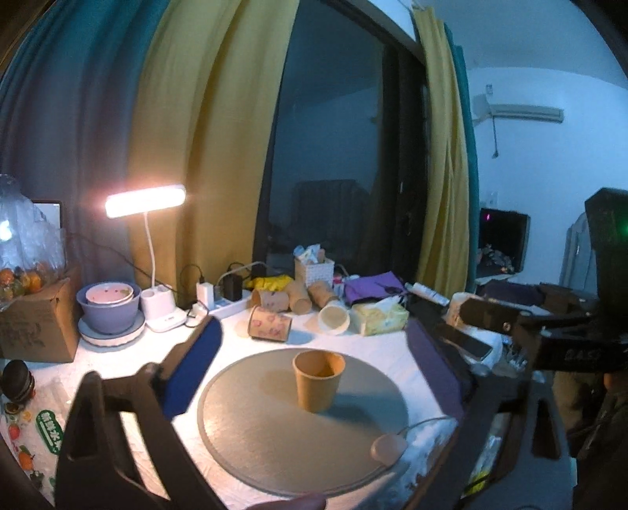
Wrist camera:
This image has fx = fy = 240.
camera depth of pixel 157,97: 33.2 cm
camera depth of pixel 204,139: 47.1 cm
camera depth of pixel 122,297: 39.9 cm
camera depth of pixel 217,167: 51.3 cm
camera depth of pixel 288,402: 31.1 cm
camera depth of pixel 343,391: 34.5 cm
